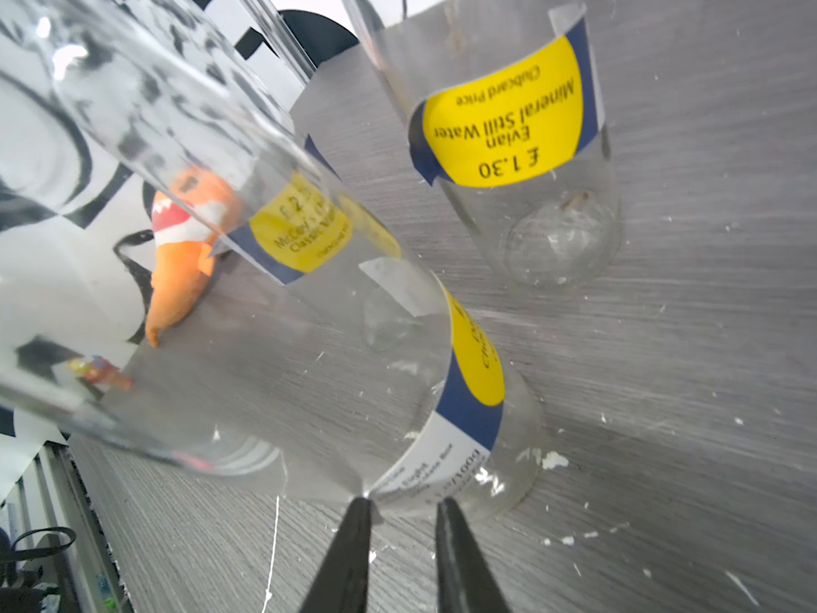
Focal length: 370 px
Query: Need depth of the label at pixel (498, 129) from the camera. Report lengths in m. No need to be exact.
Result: Its depth is about 0.12 m.
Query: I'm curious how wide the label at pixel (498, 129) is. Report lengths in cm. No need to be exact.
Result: 4 cm
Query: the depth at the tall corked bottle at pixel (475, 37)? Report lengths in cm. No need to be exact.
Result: The depth is 10 cm.
